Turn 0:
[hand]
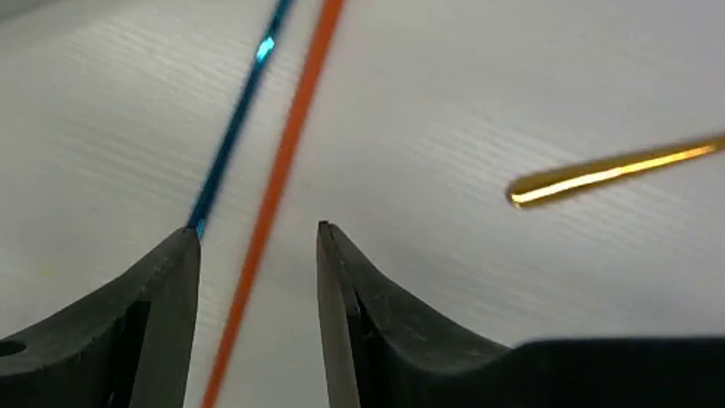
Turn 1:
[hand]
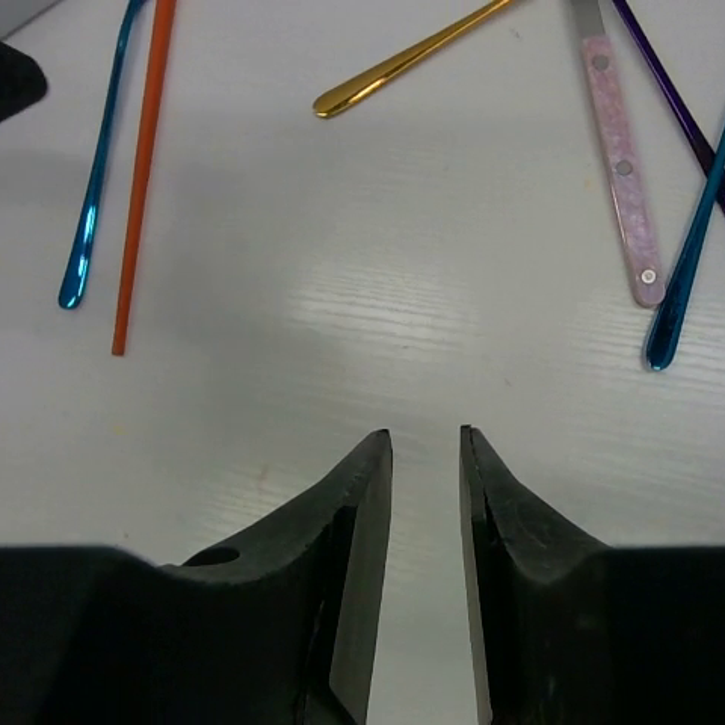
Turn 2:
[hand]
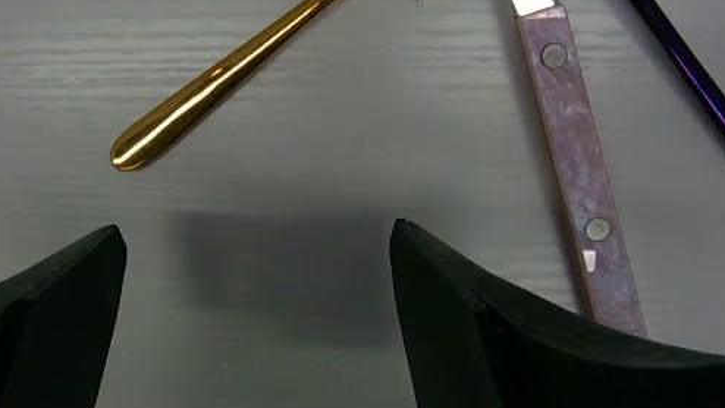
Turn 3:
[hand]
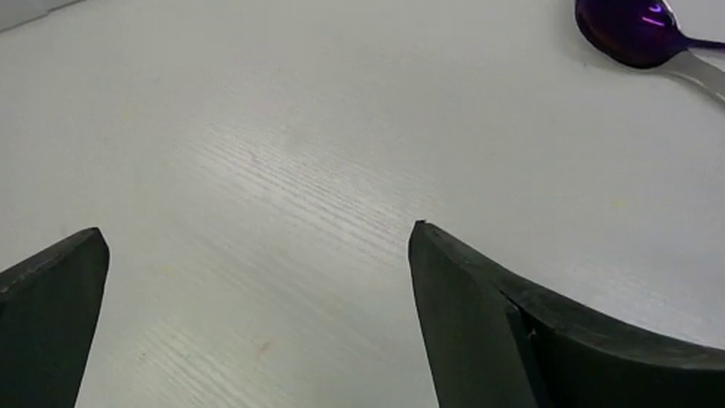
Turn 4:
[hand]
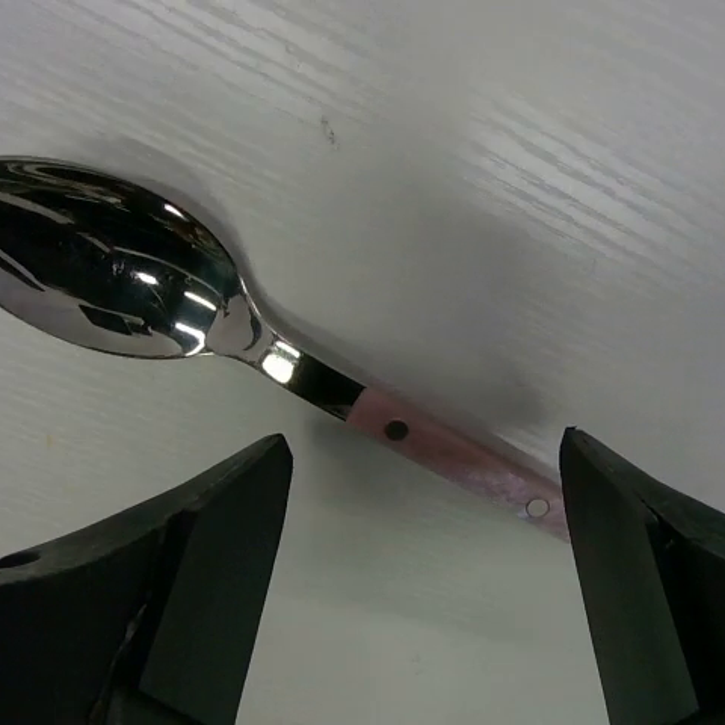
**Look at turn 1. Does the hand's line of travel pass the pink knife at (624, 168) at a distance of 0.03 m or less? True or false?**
False.

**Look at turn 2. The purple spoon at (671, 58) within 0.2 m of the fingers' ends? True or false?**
True.

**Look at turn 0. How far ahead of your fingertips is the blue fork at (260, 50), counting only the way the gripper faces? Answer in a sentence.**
The axial distance from the jaws to the blue fork at (260, 50) is 0.090 m.

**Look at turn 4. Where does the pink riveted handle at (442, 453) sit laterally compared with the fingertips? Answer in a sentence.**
Lining my fingers up with the pink riveted handle at (442, 453) takes a sideways move of 0.005 m to the right.

